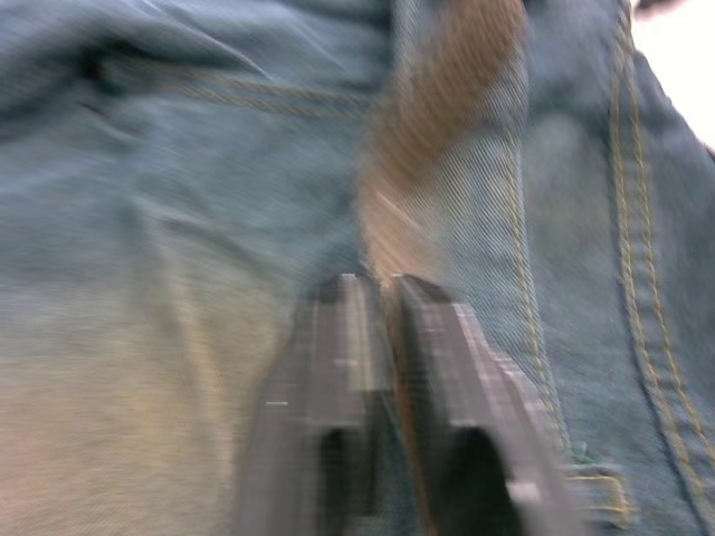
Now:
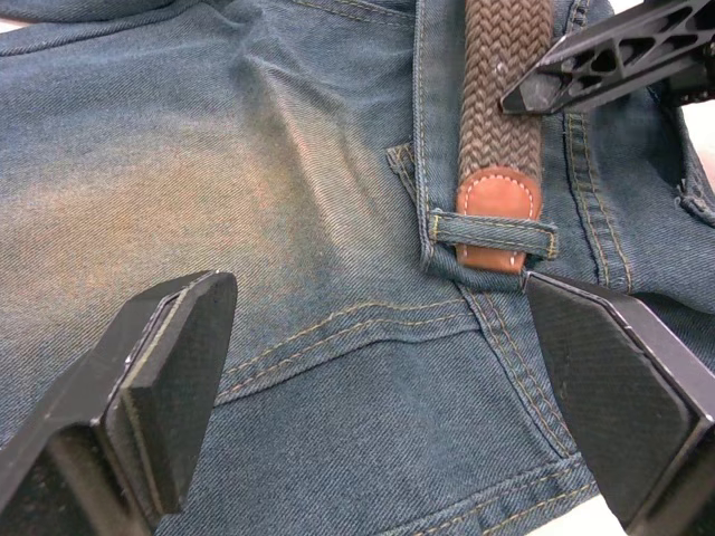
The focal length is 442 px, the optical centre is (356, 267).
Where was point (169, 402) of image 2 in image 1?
on the gripper
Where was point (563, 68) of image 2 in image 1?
moved
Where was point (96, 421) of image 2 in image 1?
on the gripper
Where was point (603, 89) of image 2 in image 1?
moved
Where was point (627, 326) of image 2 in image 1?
on the gripper
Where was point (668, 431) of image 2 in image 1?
on the gripper
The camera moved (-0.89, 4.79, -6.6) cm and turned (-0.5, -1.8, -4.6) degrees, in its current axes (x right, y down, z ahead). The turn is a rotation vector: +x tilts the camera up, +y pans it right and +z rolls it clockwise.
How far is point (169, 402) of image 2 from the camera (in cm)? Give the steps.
Match in image 1: it moves with the camera, so can't triangulate
Depth: about 6.5 cm
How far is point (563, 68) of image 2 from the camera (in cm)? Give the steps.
Match in image 1: it moved, so can't triangulate
Depth: about 15.7 cm
